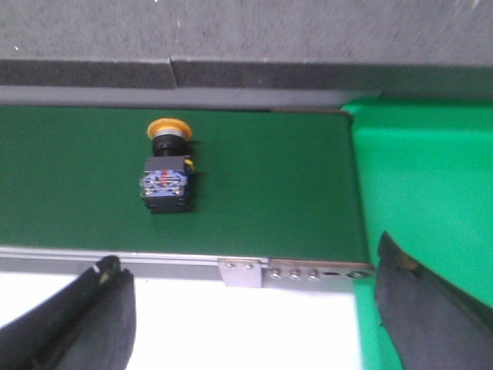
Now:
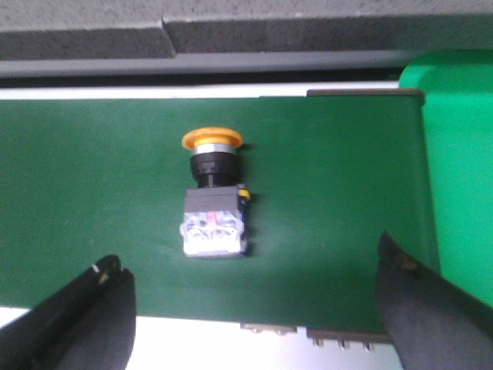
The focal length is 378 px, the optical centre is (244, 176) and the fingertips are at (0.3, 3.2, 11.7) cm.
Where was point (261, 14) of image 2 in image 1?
[240, 57]
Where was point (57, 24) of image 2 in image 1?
[93, 57]
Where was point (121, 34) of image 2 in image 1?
[139, 67]
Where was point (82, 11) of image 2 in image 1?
[112, 50]
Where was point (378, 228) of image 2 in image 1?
[307, 201]
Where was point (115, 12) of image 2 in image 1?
[137, 52]
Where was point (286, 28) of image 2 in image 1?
[257, 69]
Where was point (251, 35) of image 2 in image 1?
[232, 73]
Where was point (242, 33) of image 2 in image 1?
[226, 72]
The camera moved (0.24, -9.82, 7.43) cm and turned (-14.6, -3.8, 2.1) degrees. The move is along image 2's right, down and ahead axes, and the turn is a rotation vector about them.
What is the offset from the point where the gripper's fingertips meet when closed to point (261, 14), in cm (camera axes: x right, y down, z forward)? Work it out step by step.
In image 1: (240, 57)
Lens distortion: small
With the camera's turn undone = (240, 57) rotated by (14.6, 3.8, -2.1) degrees = (259, -61)
Shift in y = -61 − 14 = -75 px
Pixels from centre = -61 − 176 = -237 px
Depth = (focal length × move down − pixels from centre × move ahead) ÷ shift = (378 × (-9.82) − (-237) × 7.43) ÷ (-75) = (-3711.96 − (-1760.91)) ÷ (-75) = -1951.05 ÷ (-75) = 26.0 cm
Right of the camera = (x − centre x) × depth ÷ focal length = (261 − 244) × 26.0 ÷ 378 = 1.2 cm
Down from the camera = (y − centre y) × depth ÷ focal length = (14 − 176) × 26.0 ÷ 378 = -11.1 cm
Offset = (right, down, depth) − fingertips = (1.2, -11.1, 26.0) − (0.3, 3.2, 11.7) = (0.9, -14.3, 14.3) cm
Between the fingers? no
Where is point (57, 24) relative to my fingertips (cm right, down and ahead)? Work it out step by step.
In image 1: (93, 57)
Lens distortion: small
With the camera's turn undone = (93, 57) rotated by (14.6, 3.8, -2.1) degrees = (99, -50)
Shift in y = -50 − 24 = -74 px
Pixels from centre = -50 − 176 = -226 px
Depth = (focal length × move down − pixels from centre × move ahead) ÷ shift = (378 × (-9.82) − (-226) × 7.43) ÷ (-74) = (-3711.96 − (-1679.18)) ÷ (-74) = -2032.78 ÷ (-74) = 27.5 cm
Right of the camera ≈ -13.4 cm
Down from the camera ≈ -10.9 cm
Offset = (right, down, depth) − fingertips = (-13.4, -10.9, 27.5) − (0.3, 3.2, 11.7) = (-13.7, -14.1, 15.8) cm
Between the fingers? no
